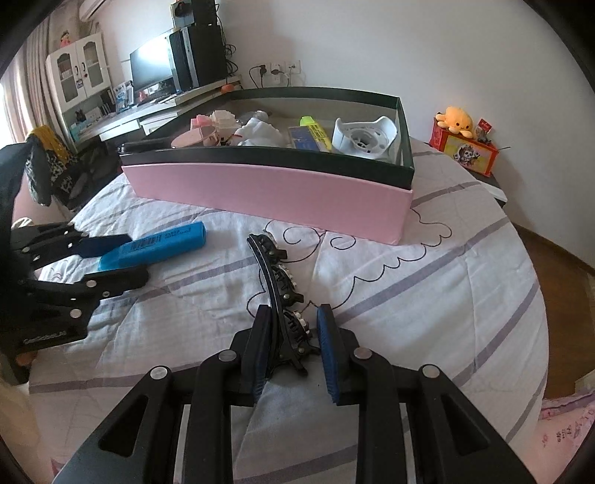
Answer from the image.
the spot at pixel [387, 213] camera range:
12.8 centimeters
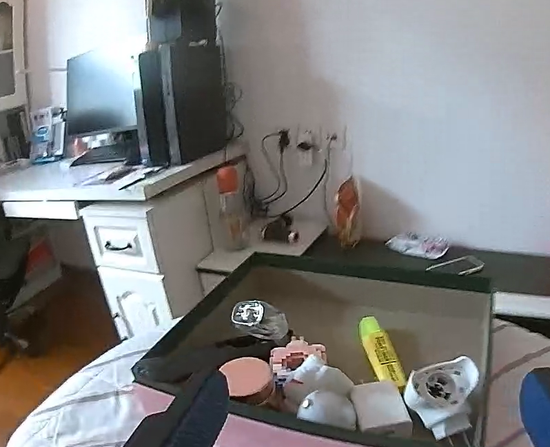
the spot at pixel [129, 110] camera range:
149.3 centimeters
